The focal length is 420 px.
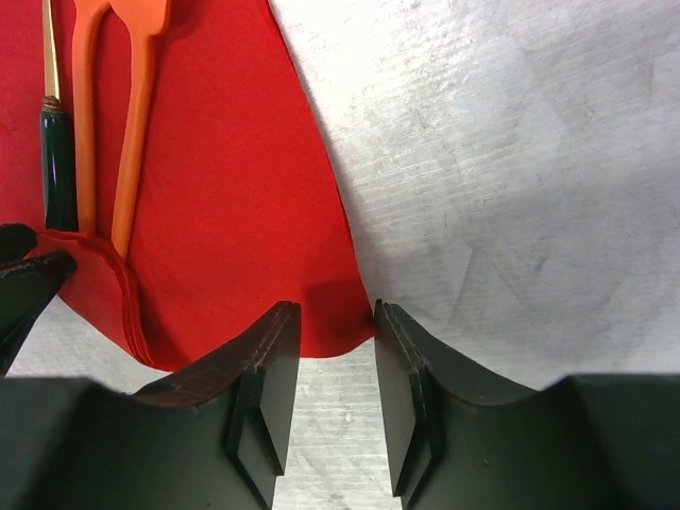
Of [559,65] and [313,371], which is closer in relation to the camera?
[559,65]

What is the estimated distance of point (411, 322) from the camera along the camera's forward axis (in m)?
0.12

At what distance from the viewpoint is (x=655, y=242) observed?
11.9 centimetres

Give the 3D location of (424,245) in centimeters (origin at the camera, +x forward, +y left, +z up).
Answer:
(14.3, -3.0, 0.3)

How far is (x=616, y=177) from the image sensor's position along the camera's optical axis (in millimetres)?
117

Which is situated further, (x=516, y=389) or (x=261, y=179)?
(x=261, y=179)

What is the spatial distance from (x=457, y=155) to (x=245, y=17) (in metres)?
0.08

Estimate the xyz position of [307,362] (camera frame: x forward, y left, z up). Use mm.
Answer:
(180, 13, -47)

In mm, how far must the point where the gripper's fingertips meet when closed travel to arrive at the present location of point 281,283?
28

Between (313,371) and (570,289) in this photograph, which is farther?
(313,371)

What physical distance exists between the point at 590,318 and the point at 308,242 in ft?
0.32

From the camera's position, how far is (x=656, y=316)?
12.6 cm

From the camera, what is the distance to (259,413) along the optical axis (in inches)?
3.26

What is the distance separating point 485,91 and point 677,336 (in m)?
0.10

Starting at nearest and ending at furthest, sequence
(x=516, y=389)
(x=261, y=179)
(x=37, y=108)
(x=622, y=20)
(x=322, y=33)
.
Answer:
(x=516, y=389), (x=622, y=20), (x=322, y=33), (x=261, y=179), (x=37, y=108)

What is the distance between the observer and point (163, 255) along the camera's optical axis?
0.18 m

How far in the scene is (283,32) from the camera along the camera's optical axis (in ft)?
0.44

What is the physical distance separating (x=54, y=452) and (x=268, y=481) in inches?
2.94

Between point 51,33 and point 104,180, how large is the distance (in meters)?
0.06

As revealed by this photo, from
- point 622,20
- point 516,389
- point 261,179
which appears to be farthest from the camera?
point 261,179

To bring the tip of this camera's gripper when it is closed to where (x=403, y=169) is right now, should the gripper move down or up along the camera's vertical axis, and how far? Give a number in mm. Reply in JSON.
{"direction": "up", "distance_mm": 46}

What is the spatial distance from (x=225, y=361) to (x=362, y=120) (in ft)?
0.28

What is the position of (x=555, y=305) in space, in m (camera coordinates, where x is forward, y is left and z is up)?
(0.135, -0.071, -0.017)

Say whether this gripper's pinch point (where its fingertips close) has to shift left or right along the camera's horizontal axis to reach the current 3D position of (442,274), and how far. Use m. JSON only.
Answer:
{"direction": "right", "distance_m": 0.039}

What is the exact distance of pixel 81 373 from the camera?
0.789 feet

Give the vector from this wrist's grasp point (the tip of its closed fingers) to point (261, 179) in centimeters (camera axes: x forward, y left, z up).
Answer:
(0.5, 2.5, 4.6)

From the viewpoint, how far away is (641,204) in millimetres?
117
